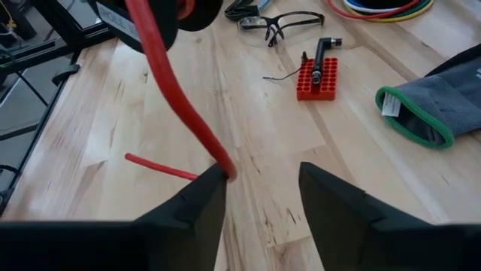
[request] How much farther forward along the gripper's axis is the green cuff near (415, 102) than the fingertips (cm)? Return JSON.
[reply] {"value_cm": 12.2}
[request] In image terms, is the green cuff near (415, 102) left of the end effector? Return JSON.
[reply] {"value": false}
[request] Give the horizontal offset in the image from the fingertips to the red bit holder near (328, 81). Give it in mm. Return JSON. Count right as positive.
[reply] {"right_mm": 95}
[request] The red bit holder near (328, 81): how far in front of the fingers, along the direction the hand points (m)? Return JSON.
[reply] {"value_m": 0.197}
